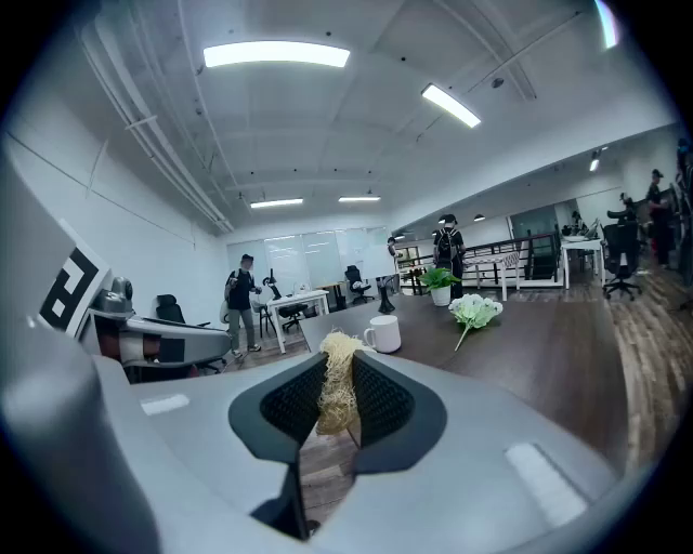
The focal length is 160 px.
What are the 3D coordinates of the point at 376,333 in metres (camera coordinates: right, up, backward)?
(0.092, -0.173, -0.442)

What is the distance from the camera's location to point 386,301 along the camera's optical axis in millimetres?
885

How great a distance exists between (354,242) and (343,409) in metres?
5.21

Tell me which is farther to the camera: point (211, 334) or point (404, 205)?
point (404, 205)

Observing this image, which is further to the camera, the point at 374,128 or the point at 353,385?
the point at 374,128

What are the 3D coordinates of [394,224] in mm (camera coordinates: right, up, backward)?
(1686, 1600, -5175)

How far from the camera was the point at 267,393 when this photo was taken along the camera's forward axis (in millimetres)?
53

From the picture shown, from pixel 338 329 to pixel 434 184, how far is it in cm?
422.5

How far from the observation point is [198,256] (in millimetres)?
3011

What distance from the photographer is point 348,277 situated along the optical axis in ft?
15.92

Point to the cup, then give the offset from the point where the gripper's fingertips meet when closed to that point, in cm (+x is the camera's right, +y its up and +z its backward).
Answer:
(382,333), offset (11.6, -11.7, -32.8)

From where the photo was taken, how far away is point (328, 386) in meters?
0.10

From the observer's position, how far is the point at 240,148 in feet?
7.96

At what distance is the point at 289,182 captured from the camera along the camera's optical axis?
3.79 meters

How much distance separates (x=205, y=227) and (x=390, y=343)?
5100 mm

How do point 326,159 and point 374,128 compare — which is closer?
point 374,128

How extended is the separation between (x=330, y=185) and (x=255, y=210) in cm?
244.6

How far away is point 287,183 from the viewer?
3.83 metres
